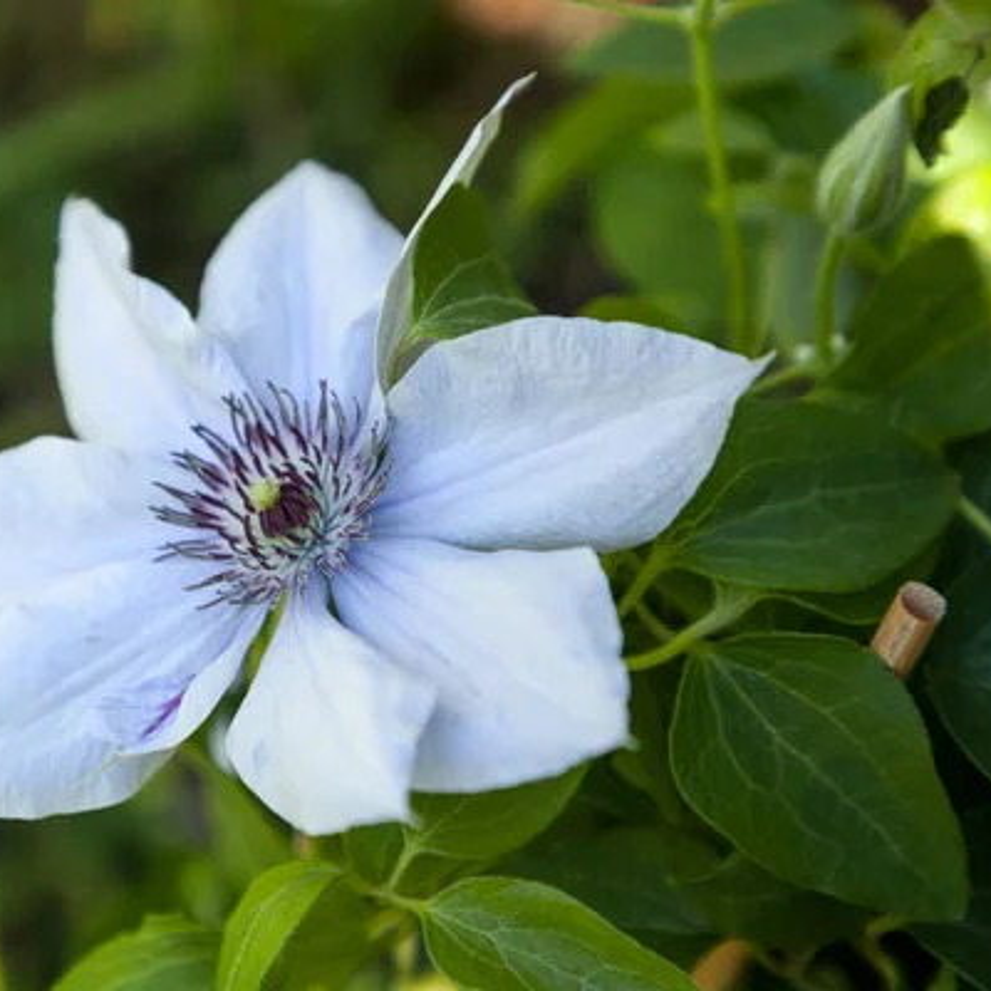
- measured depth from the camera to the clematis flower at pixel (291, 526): 35.7 cm.
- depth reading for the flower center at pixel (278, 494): 35.9 cm.
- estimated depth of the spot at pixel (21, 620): 34.8 cm.
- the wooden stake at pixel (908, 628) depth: 32.5 cm.
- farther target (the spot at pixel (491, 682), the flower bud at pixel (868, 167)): The flower bud at pixel (868, 167).
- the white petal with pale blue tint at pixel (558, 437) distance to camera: 32.3 cm.
